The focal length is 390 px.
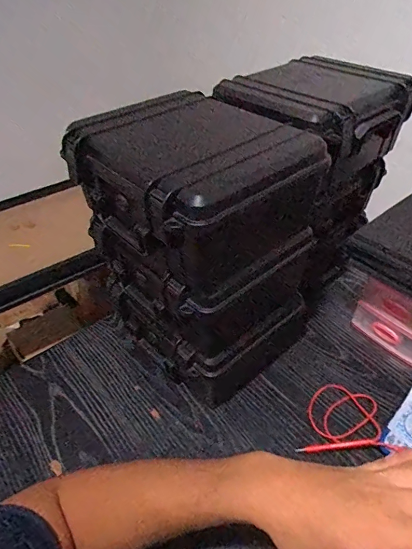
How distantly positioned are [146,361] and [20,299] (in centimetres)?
26.0

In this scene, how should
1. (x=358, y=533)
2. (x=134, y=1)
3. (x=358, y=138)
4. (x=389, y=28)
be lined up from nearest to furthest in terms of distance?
1. (x=358, y=533)
2. (x=134, y=1)
3. (x=358, y=138)
4. (x=389, y=28)

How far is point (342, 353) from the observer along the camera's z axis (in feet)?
2.19

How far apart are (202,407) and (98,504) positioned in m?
0.26

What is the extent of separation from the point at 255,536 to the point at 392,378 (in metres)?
0.33

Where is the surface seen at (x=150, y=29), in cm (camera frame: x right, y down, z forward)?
(-7.0, -30.6, 49.3)

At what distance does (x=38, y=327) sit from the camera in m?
1.01

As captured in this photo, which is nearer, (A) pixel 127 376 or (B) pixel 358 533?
(B) pixel 358 533

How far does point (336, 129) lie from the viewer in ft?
1.70

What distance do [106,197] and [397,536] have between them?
0.45m

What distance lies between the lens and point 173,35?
1.808 feet

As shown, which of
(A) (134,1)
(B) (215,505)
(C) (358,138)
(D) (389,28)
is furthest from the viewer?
(D) (389,28)

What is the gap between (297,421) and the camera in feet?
1.95

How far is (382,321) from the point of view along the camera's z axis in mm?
676

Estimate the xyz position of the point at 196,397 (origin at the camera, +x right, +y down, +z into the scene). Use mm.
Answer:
(-15, 191, 614)

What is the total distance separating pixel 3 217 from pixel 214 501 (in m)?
0.78

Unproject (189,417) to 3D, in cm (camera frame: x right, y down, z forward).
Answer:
(-2.5, 22.0, 60.4)

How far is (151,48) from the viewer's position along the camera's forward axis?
0.53 metres

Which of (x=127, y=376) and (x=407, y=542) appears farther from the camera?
(x=127, y=376)

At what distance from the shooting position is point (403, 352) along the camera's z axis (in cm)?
70.4

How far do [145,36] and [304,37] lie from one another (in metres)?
0.40

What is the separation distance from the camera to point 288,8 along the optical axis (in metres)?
0.71

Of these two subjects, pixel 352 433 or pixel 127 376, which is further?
pixel 127 376
